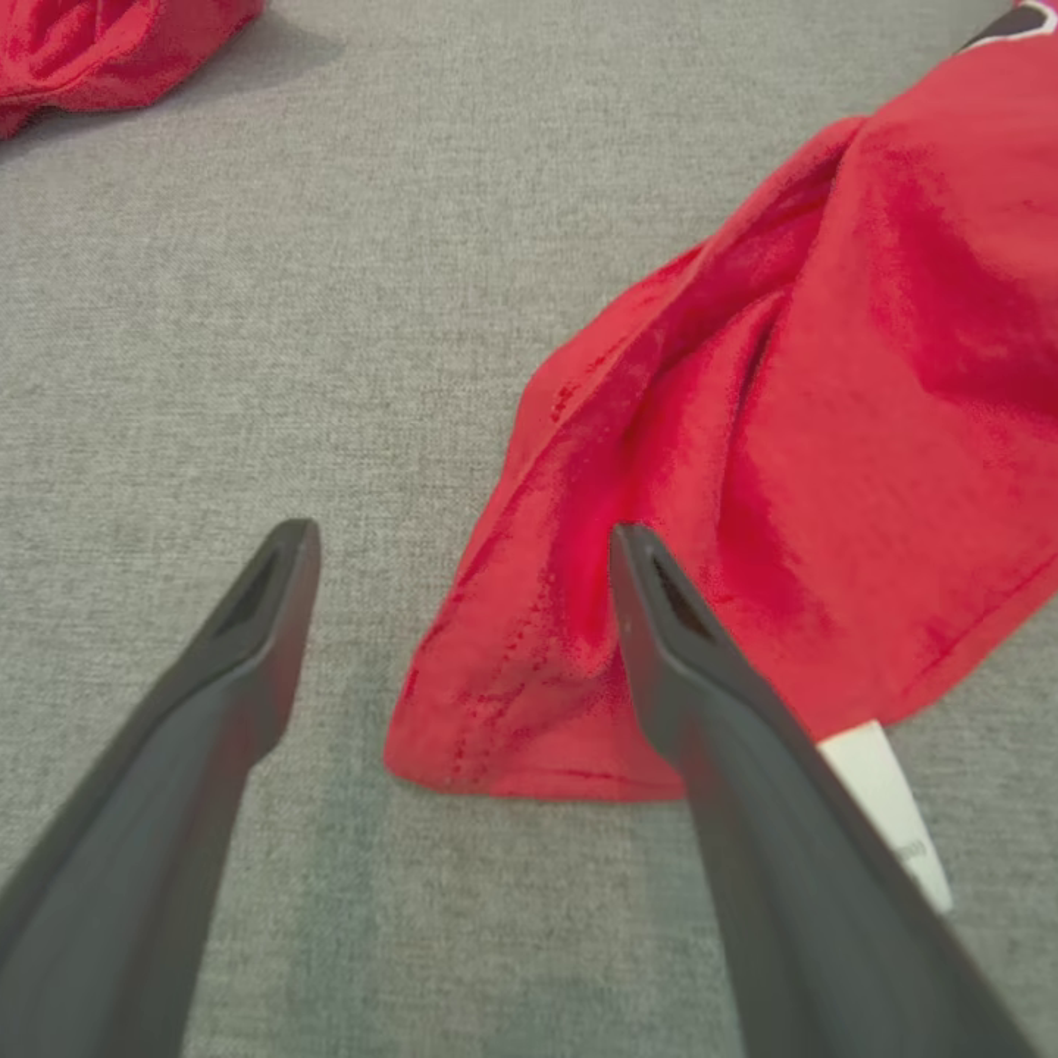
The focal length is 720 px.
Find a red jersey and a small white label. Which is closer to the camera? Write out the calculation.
Red jersey: pixel (972, 338), depth ≈ 14.3 cm
Small white label: pixel (889, 795), depth ≈ 11.5 cm
Depths: 11.5 < 14.3
Answer: small white label
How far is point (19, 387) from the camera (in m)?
0.182
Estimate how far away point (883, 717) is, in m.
0.121
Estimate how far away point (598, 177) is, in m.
0.199
